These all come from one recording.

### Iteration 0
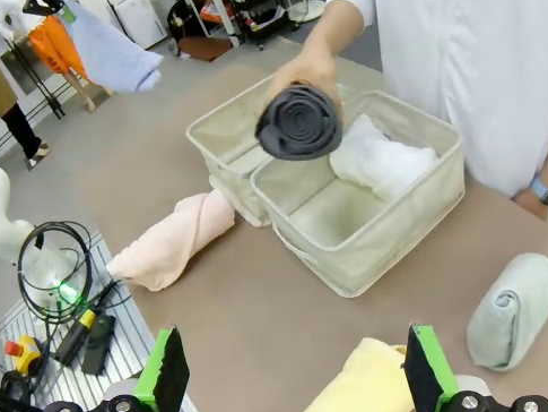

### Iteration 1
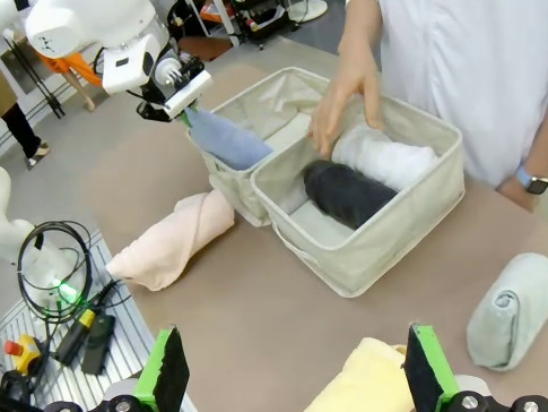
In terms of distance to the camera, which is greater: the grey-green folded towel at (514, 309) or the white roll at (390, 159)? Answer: The white roll.
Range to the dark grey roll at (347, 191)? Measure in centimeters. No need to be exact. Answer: Approx. 63 centimetres.
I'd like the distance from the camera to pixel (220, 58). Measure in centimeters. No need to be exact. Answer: Approx. 326 centimetres.
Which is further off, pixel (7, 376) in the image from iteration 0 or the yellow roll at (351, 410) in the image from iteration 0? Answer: Pixel (7, 376) in the image from iteration 0.
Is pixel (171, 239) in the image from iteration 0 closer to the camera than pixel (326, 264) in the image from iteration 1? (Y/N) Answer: N.
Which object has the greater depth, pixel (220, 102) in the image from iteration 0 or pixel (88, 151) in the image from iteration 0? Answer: Pixel (88, 151) in the image from iteration 0.
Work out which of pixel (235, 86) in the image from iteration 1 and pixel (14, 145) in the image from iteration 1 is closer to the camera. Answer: Pixel (235, 86) in the image from iteration 1.
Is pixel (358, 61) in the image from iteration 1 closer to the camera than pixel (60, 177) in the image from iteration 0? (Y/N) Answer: Y.
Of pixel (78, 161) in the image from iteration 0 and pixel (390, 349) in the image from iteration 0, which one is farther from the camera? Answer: Pixel (78, 161) in the image from iteration 0.
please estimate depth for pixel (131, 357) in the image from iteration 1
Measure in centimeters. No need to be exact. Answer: Approx. 83 centimetres.
